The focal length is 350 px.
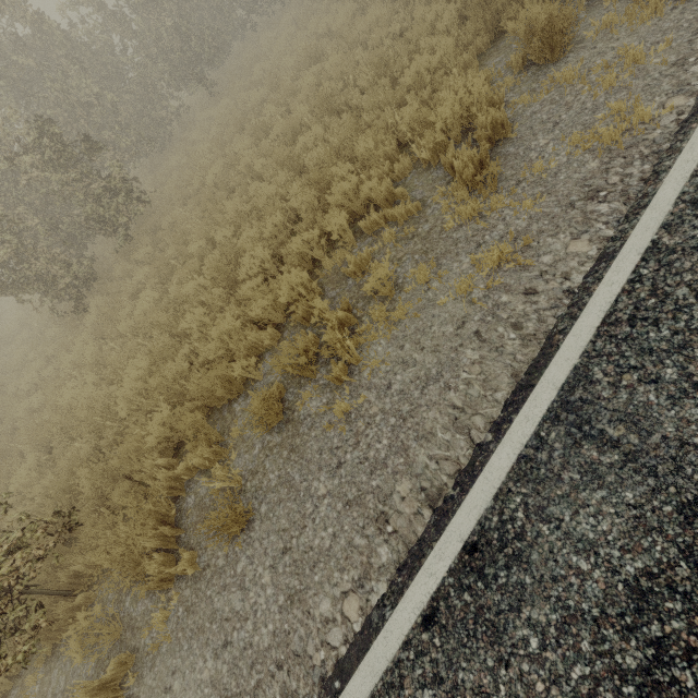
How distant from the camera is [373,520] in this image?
10.6ft

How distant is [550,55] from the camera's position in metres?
5.02

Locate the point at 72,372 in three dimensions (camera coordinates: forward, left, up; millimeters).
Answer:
(8406, 6659, -565)

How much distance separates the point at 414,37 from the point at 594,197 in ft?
20.8

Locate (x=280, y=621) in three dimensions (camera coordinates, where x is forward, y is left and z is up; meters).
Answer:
(3.23, 0.63, -2.52)

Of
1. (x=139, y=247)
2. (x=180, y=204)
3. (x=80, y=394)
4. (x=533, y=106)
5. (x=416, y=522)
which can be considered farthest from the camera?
(x=180, y=204)

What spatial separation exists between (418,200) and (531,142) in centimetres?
157

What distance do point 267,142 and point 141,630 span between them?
1033 centimetres

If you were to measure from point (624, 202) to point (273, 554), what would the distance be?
4.99m

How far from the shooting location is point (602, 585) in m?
2.12

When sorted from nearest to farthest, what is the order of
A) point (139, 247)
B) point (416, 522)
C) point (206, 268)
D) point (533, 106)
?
point (416, 522)
point (533, 106)
point (206, 268)
point (139, 247)

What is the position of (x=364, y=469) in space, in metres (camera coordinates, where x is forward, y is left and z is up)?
(3.53, -0.16, -1.22)

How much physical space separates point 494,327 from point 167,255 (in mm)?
8352

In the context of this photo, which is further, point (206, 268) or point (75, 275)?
point (75, 275)

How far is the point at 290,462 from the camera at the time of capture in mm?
4051

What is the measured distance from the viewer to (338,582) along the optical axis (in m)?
3.12

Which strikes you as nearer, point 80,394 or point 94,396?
point 94,396

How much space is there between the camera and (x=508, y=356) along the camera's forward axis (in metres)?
3.28

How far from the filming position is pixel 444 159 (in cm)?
476

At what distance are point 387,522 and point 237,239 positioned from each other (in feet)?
22.2

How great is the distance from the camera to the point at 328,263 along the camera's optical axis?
18.2ft

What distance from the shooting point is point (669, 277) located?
2.78 meters

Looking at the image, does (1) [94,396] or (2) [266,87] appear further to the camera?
(2) [266,87]
